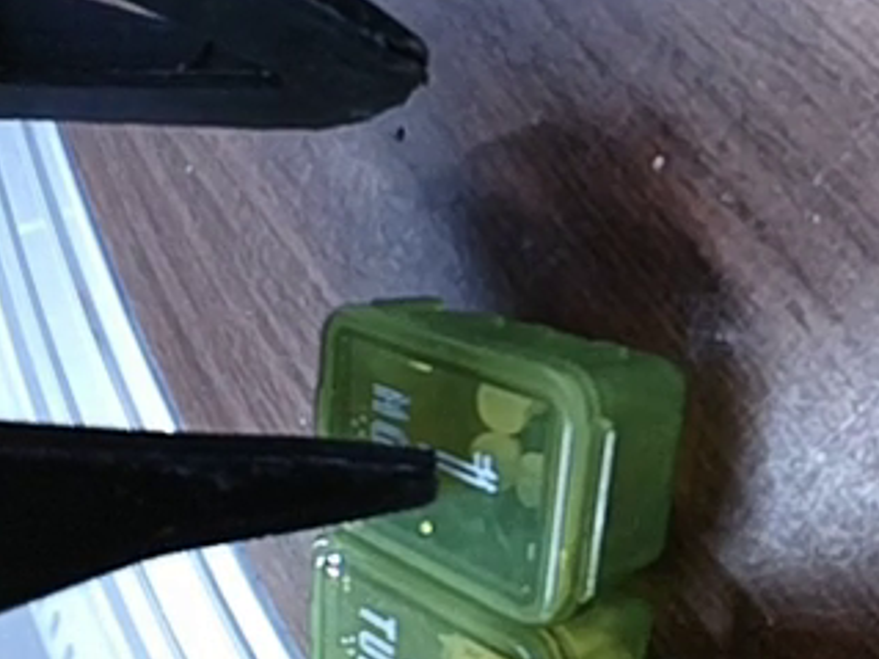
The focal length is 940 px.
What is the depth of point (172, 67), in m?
0.108
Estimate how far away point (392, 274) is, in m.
0.137
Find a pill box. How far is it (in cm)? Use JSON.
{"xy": [552, 428], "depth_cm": 8.9}
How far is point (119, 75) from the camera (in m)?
0.107
